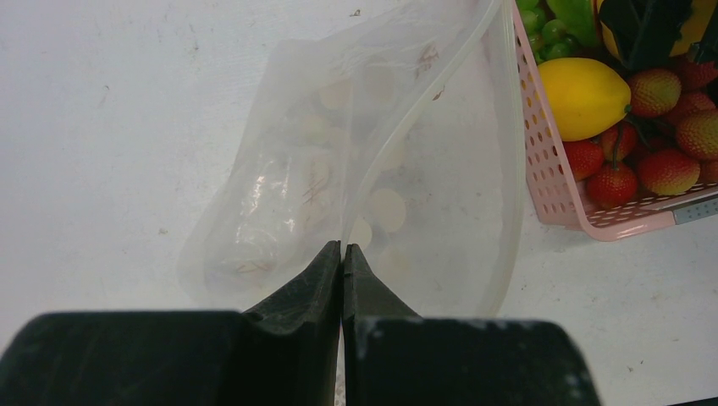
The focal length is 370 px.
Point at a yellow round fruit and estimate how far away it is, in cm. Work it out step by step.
Location: (587, 89)
Endpoints: (577, 58), (600, 132)
Size in pixels = √((600 − 577)² + (132 − 58)²) = 77 px
Actual size ≈ 6.0 cm
Depth = focal length × actual size ÷ size in pixels = 370 × 6.0 ÷ 77 = 28.8 cm
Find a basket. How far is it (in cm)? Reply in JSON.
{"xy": [564, 206], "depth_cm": 28.2}
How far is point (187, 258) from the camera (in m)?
0.35
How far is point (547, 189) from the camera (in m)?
0.30
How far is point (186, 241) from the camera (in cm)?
35.0
